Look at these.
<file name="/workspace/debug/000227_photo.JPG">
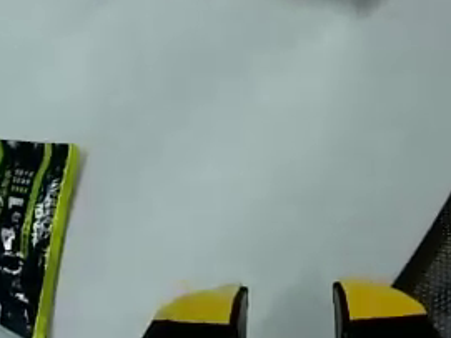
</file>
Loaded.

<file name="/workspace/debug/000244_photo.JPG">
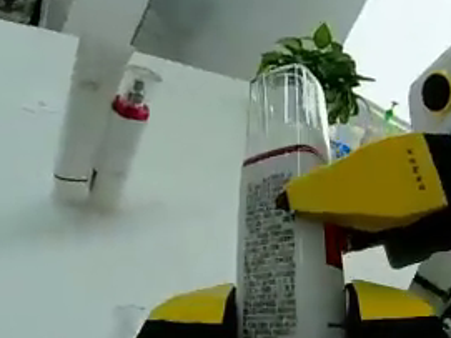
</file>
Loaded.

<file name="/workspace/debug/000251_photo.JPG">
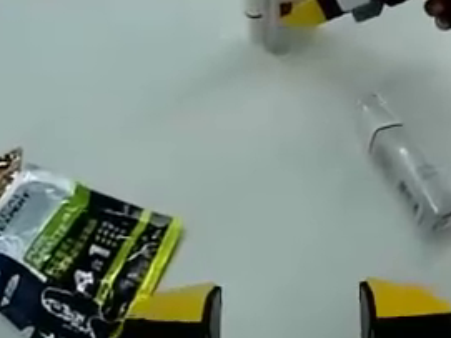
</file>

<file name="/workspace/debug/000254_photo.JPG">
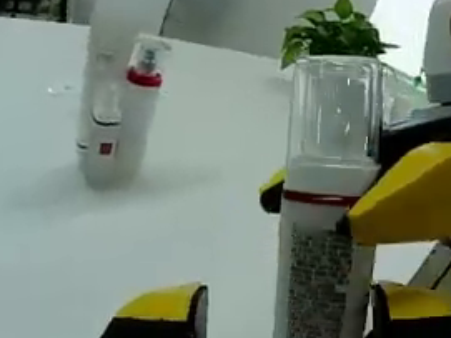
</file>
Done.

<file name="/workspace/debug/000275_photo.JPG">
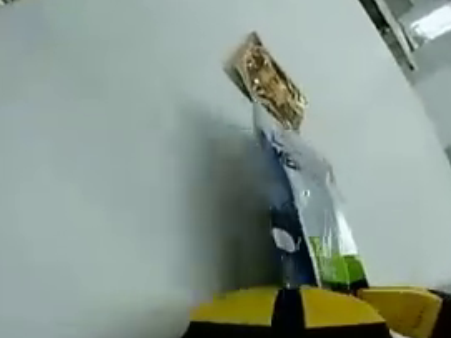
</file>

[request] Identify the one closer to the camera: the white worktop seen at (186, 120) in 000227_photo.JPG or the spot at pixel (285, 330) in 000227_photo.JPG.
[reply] The spot at pixel (285, 330) in 000227_photo.JPG
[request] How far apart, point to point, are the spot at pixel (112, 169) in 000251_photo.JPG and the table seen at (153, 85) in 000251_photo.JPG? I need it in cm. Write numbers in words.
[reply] Eleven centimetres
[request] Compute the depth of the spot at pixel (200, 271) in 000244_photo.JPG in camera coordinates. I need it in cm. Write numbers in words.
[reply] Thirty-seven centimetres
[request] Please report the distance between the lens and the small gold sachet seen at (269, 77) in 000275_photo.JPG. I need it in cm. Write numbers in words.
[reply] Twenty-one centimetres
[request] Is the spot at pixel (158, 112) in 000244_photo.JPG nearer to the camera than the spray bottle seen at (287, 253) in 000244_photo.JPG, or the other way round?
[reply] The spray bottle seen at (287, 253) in 000244_photo.JPG
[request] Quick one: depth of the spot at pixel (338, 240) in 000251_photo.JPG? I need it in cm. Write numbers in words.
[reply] Twenty-one centimetres
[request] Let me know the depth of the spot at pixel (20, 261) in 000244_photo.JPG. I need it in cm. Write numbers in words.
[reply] Twenty-seven centimetres
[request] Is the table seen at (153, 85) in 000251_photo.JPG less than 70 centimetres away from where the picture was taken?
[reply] Yes
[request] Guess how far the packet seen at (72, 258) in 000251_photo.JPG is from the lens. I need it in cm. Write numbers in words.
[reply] Twenty-one centimetres
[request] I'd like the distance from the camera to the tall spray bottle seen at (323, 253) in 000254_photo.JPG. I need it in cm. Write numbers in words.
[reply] Ten centimetres
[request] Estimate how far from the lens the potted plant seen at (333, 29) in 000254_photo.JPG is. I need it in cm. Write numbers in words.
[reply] One hundred two centimetres
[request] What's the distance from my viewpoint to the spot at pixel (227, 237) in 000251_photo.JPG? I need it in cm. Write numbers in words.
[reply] Twenty-two centimetres
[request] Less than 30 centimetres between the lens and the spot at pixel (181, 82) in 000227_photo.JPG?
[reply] Yes
